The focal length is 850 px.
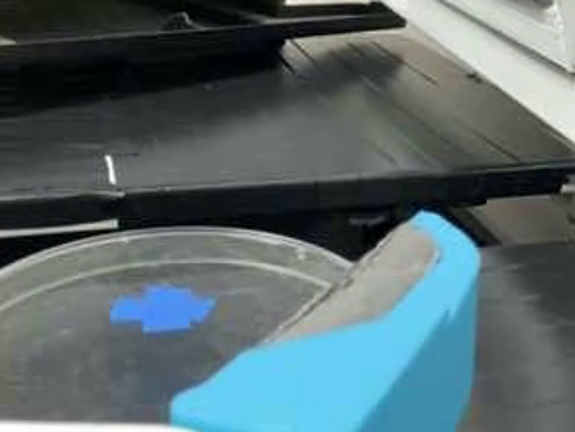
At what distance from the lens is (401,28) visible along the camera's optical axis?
0.51 metres

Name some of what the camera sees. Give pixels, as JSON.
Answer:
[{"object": "dish", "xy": [53, 342]}]

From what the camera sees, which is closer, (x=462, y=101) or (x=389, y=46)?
(x=462, y=101)

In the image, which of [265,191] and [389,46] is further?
[389,46]

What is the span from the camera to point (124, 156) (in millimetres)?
331

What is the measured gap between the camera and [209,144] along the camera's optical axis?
0.34 metres

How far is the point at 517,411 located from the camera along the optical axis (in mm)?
178

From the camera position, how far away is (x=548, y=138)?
14.36 inches

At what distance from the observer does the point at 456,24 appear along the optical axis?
35.2cm

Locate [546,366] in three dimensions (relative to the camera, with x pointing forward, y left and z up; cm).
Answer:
(19.4, -5.9, -3.5)

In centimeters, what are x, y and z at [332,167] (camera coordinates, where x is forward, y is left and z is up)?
(32.3, -1.7, 1.8)

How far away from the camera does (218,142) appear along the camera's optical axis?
348 mm

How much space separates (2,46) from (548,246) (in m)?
0.23

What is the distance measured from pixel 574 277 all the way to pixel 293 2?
343 millimetres

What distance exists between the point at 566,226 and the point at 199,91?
0.18m

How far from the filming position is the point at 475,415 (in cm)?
17.7

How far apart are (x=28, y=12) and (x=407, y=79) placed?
0.608 ft
